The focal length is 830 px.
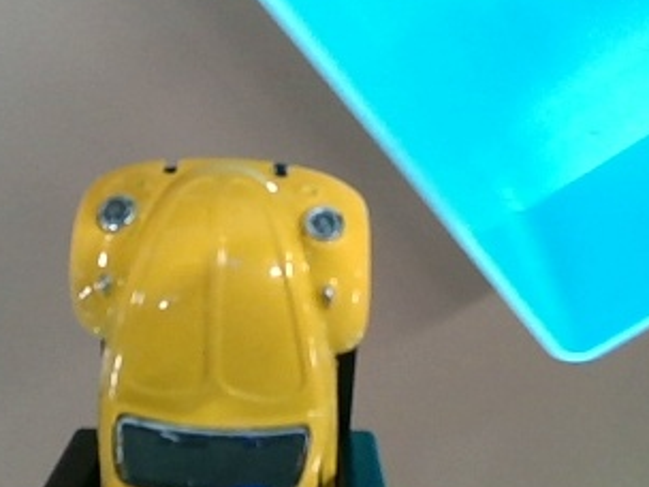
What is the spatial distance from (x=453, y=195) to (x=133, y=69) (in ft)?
0.521

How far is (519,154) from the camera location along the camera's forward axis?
1.362 ft

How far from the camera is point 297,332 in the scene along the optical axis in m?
0.125

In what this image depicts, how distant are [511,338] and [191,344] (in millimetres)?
379

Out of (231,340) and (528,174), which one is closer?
(231,340)

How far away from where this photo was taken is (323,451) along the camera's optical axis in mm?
127

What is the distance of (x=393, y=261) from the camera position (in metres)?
0.443

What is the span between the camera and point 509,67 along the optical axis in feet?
1.271

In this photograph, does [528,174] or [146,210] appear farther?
[528,174]

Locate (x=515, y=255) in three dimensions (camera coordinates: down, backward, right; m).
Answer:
(0.005, -0.401, 0.091)

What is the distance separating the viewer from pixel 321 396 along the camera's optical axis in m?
0.126

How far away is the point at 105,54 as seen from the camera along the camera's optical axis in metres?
0.365

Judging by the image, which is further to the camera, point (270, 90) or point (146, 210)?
point (270, 90)

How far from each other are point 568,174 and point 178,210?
33.2 cm

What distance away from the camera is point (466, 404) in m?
0.504

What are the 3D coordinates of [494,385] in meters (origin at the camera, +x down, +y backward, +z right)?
(0.082, -0.497, 0.099)

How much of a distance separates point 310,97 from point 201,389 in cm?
27.9

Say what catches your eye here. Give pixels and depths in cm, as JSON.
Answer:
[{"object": "bin", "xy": [299, 5], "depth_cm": 28.5}, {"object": "car", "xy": [218, 398], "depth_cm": 12.3}]
